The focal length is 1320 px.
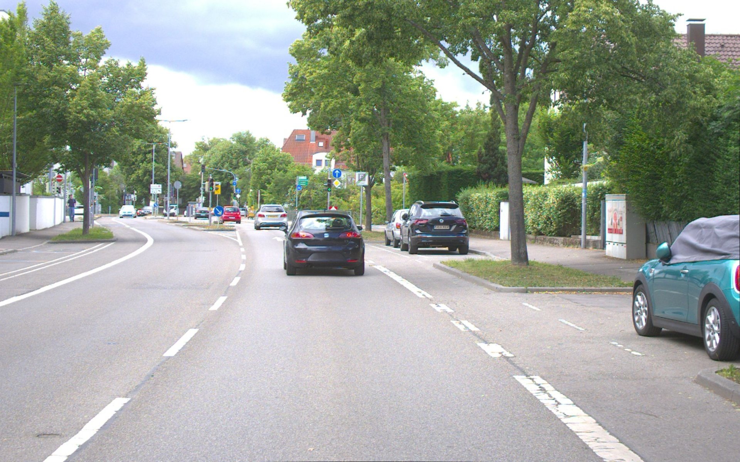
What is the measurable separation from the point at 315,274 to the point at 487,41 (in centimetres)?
636

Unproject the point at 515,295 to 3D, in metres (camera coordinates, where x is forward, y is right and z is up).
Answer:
(22.52, 2.53, -1.17)

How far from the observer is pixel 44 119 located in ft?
176

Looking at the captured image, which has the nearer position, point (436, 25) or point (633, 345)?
point (633, 345)

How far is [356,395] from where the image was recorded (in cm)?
1071

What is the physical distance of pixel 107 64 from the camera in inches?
2133

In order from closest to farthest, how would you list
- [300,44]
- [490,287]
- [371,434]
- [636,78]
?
[371,434], [490,287], [636,78], [300,44]

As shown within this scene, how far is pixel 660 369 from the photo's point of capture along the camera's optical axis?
12391mm

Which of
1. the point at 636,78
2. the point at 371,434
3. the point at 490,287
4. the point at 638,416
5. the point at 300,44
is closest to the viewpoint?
the point at 371,434

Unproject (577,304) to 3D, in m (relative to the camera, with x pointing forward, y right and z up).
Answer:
(20.30, 3.22, -1.20)

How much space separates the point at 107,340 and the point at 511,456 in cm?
792

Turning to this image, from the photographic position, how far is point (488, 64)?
30976 mm

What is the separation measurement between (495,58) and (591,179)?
18317 mm

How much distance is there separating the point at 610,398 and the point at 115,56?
46.7 metres

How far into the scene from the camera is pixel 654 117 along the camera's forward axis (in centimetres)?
2658

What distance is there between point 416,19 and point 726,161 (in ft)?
23.2

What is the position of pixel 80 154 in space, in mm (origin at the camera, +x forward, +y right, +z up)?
(53123, -11558, 2885)

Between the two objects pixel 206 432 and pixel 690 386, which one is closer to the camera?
pixel 206 432

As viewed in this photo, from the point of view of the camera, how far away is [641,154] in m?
32.0

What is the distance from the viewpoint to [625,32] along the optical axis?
2498 centimetres

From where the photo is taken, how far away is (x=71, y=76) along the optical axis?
53.4 m

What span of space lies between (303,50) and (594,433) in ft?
147

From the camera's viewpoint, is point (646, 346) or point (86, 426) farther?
point (646, 346)
